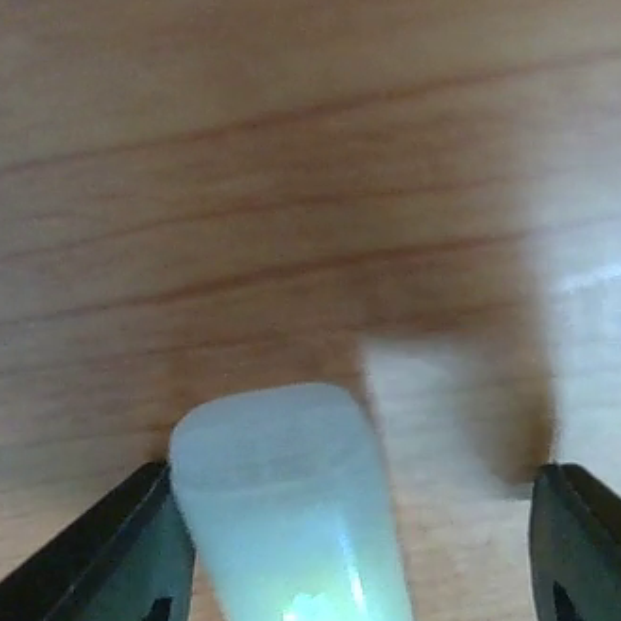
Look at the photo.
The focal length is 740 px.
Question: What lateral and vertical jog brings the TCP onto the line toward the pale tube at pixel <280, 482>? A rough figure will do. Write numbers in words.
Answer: Nine millimetres to the left / thirteen millimetres up.

